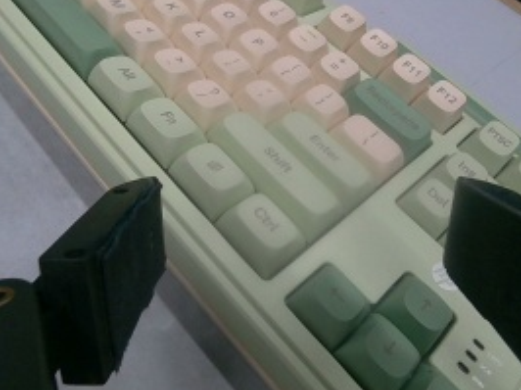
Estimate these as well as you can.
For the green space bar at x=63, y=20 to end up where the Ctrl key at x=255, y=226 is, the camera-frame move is 7.0 cm right, 7.2 cm down and 2.9 cm back.
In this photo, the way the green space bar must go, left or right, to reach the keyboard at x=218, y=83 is right.
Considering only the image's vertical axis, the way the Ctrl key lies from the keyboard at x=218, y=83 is down.
